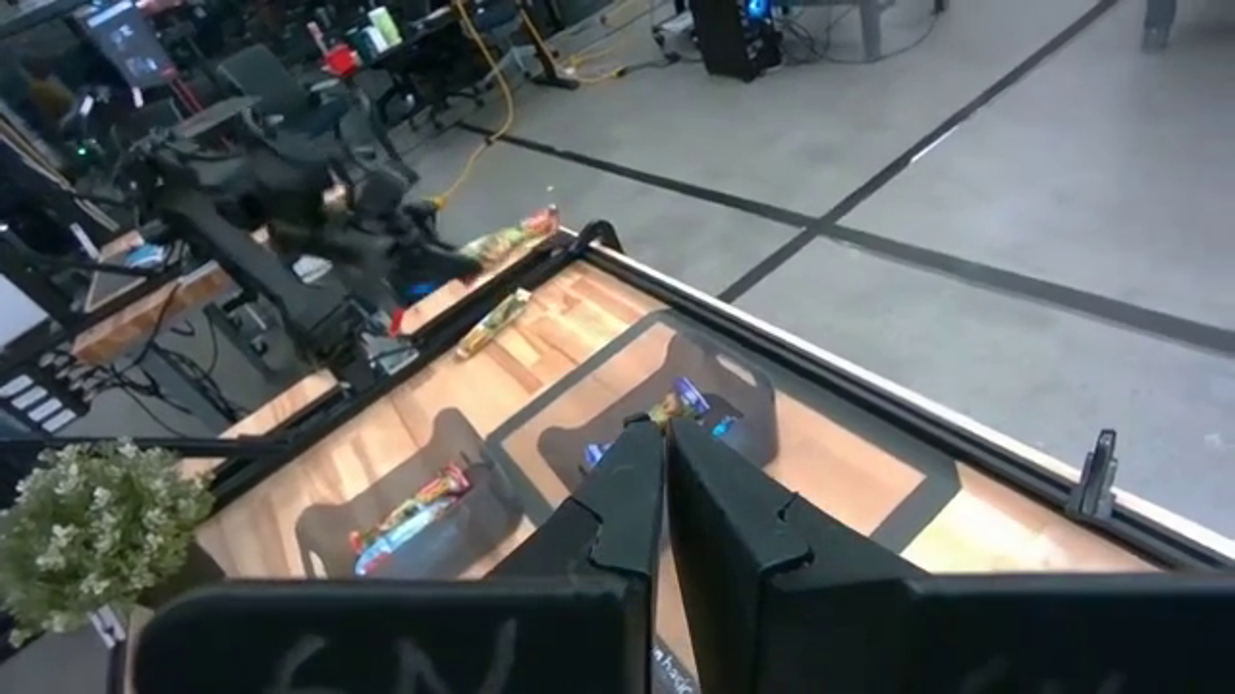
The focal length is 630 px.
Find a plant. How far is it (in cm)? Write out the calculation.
Pixel: (101, 521)
Edge pixels: (76, 446), (123, 611)
Span in the image = √((123 − 76)² + (611 − 446)²) = 172 px
Real span ≈ 16.5 cm
Depth = focal length × real span ÷ span in the image = 630 × 16.5 ÷ 172 = 60.4 cm
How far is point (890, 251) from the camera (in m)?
2.075
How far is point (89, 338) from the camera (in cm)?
153.6
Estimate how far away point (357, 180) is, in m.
0.608
